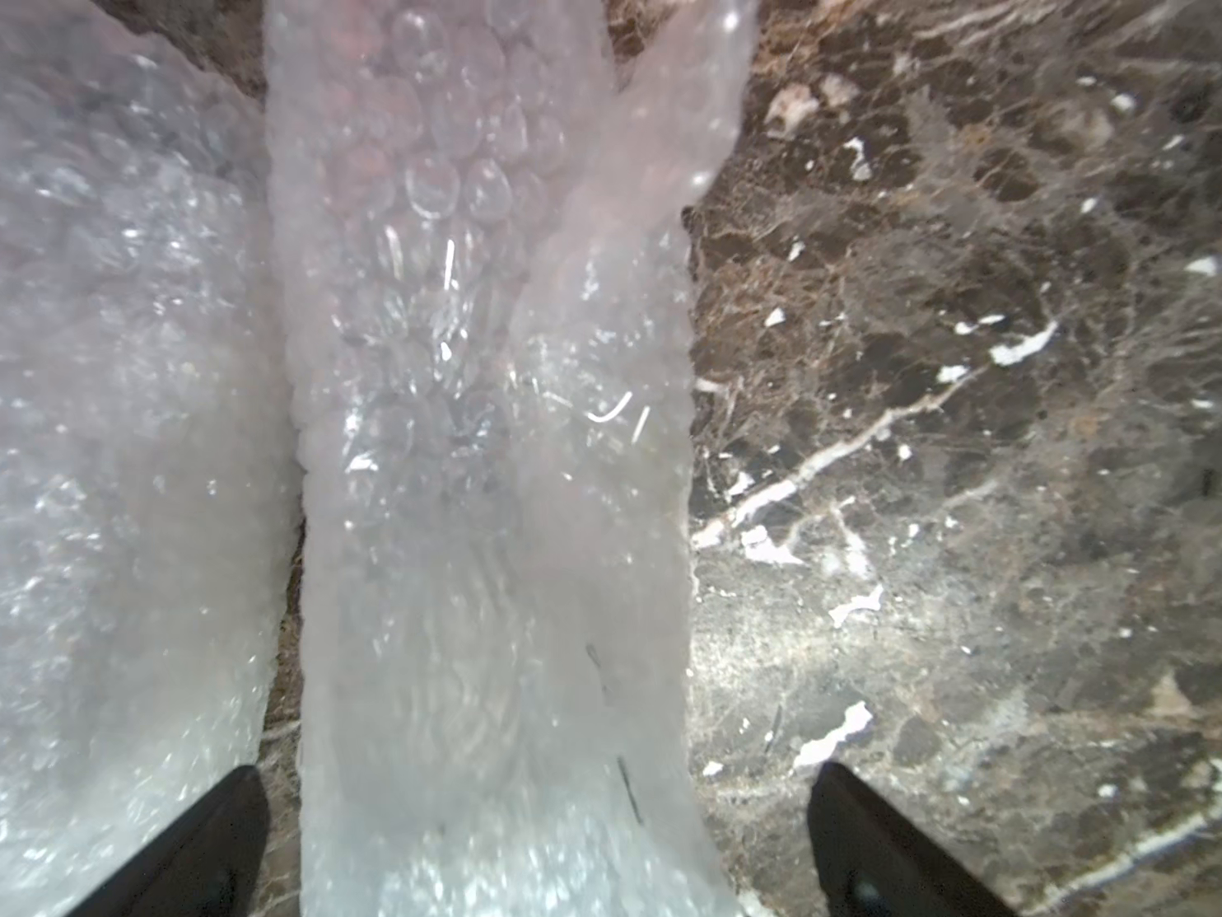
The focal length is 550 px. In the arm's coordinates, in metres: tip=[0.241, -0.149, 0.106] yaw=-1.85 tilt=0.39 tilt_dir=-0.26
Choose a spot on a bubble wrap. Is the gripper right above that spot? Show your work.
Bubble wrap: at (30, 537)
Spot straight below the gripper: (538, 618)
Gap right in the image: about -0.091 m
Gap up in the image: about 0.042 m
Image right, in the arm's axes = (cos(yaw), sin(yaw)) = (cos(-1.85), sin(-1.85)) = (-0.276, -0.961)
Image up, in the arm's axes = (-sin(yaw), cos(yaw)) = (0.961, -0.276)
Move = gap right * image right + gap up * image up = -0.091 * (-0.276, -0.961) + 0.042 * (0.961, -0.276) = (0.065, 0.076) m
New position = tip + move = (0.241, -0.149) + (0.065, 0.076) = (0.306, -0.073) m
Length of the move = sqrt(0.065^2 + 0.076^2) = 0.100 m
Lined up (within 0.02 m)? 0.100 >= 0.02, so no
